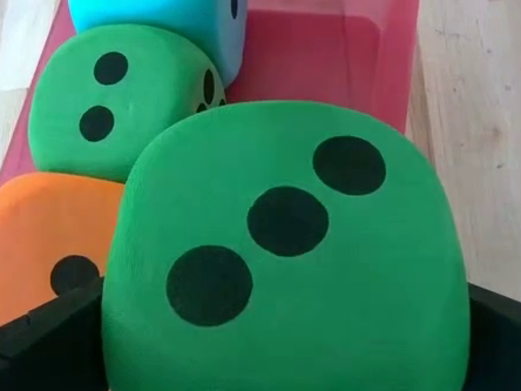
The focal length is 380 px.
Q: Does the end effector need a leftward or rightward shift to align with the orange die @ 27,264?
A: left
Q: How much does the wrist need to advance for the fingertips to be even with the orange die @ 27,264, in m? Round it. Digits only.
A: 0.01
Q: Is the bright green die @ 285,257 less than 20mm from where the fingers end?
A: No
